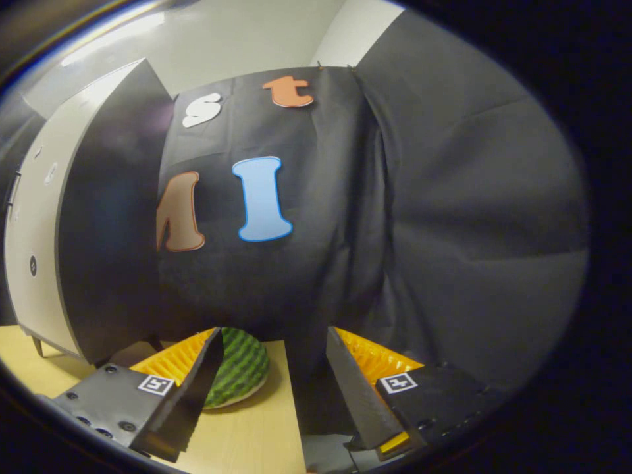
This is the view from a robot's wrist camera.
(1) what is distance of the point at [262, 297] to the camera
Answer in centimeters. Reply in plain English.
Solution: The camera sees the point at [262, 297] at a depth of 61.9 centimeters.
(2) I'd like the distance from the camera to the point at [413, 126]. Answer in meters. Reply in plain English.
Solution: The distance between the lens and the point at [413, 126] is 0.531 meters.
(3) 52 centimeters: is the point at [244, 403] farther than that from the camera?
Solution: nope
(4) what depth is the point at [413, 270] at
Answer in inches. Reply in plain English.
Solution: In camera coordinates, the point at [413, 270] has a depth of 22.7 inches.
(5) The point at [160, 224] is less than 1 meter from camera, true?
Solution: yep
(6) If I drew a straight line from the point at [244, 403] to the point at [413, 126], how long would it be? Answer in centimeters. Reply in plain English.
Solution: The point at [413, 126] lies at a distance from the point at [244, 403] of about 87.1 centimeters.
